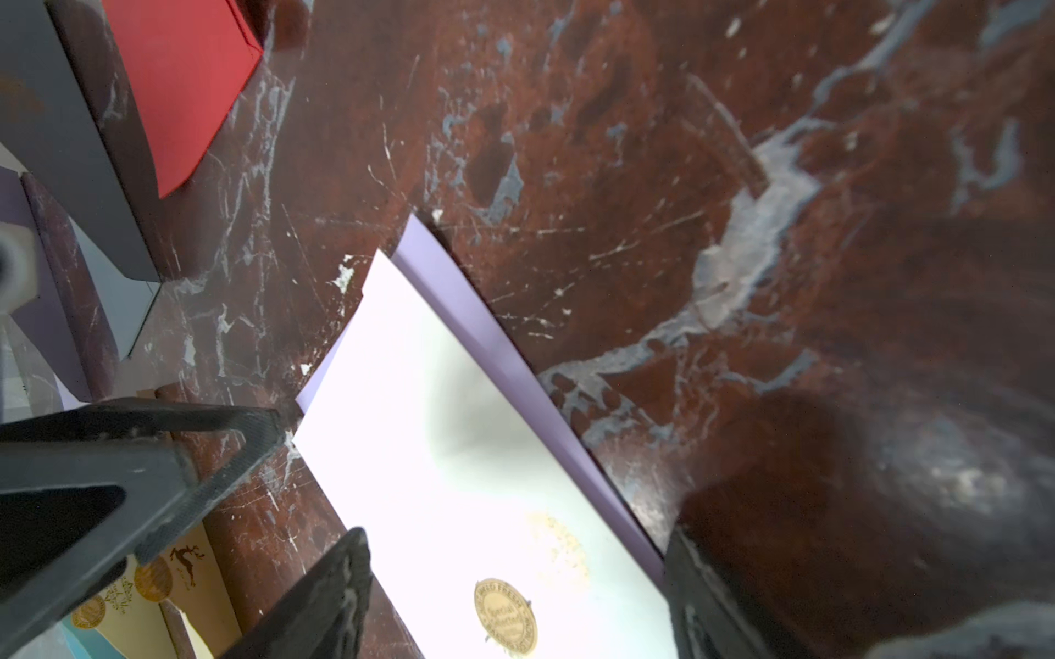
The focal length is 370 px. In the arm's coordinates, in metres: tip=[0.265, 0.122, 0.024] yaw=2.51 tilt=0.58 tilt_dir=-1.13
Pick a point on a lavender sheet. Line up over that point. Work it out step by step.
Lavender sheet: pixel (457, 286)
Spot straight below the gripper: (547, 504)
Offset right in the picture ≈ -0.034 m
Offset up in the picture ≈ 0.058 m
Picture right, in the arm's axes = (cos(yaw), sin(yaw)) = (cos(2.51), sin(2.51)) = (-0.807, 0.590)
Picture up, in the arm's axes = (-sin(yaw), cos(yaw)) = (-0.590, -0.807)
Move = offset right × picture right + offset up × picture up = -0.034 × (-0.807, 0.590) + 0.058 × (-0.590, -0.807) = (-0.007, -0.067) m
New position = tip + move = (0.265, 0.122) + (-0.007, -0.067) = (0.258, 0.055) m
Distance to move = √((-0.007)² + (-0.067)²) = 0.067 m
Lined up already (within 0.02 m)? 0.067 ≥ 0.02, so no
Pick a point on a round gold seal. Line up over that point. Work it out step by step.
Round gold seal: pixel (505, 621)
Spot straight below the gripper: (547, 504)
Offset right in the picture ≈ -0.014 m
Offset up in the picture ≈ -0.046 m
Picture right, in the arm's axes = (cos(yaw), sin(yaw)) = (cos(2.51), sin(2.51)) = (-0.807, 0.590)
Picture up, in the arm's axes = (-sin(yaw), cos(yaw)) = (-0.590, -0.807)
Move = offset right × picture right + offset up × picture up = -0.014 × (-0.807, 0.590) + (-0.046) × (-0.590, -0.807) = (0.038, 0.029) m
New position = tip + move = (0.265, 0.122) + (0.038, 0.029) = (0.303, 0.151) m
Distance to move = √(0.038² + 0.029²) = 0.048 m
Lined up already (within 0.02 m)? 0.048 ≥ 0.02, so no
